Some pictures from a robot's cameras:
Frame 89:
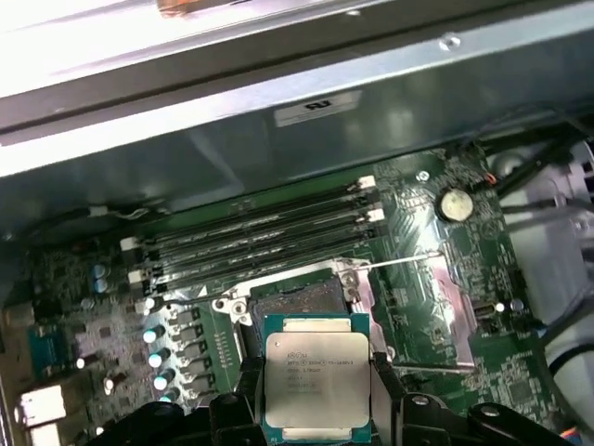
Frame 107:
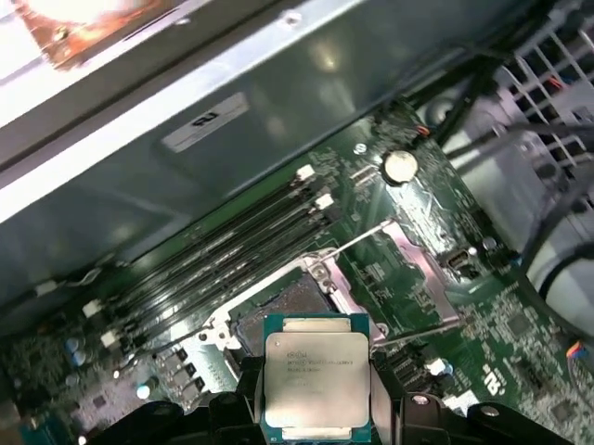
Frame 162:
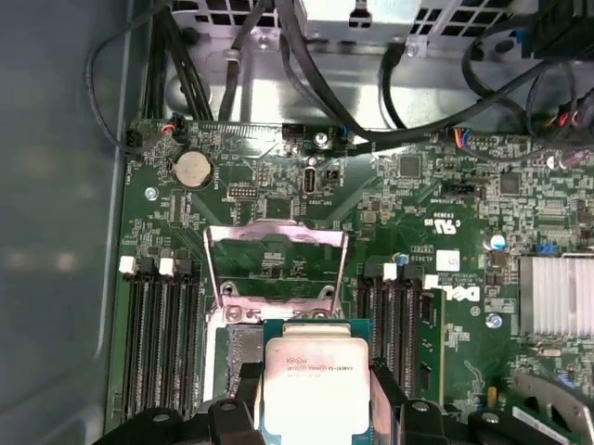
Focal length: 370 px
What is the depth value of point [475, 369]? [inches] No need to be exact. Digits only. 8
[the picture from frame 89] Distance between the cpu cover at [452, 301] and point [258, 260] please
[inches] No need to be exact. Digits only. 5
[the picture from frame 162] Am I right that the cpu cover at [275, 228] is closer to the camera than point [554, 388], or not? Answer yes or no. No.
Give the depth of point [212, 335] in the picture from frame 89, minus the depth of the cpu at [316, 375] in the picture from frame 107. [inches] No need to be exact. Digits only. 3
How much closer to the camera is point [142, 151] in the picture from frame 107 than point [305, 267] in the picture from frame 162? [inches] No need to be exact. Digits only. 4
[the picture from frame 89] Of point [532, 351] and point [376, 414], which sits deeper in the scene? point [532, 351]
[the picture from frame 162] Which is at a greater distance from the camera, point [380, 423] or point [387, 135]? point [387, 135]
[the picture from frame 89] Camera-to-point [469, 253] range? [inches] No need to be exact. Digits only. 9
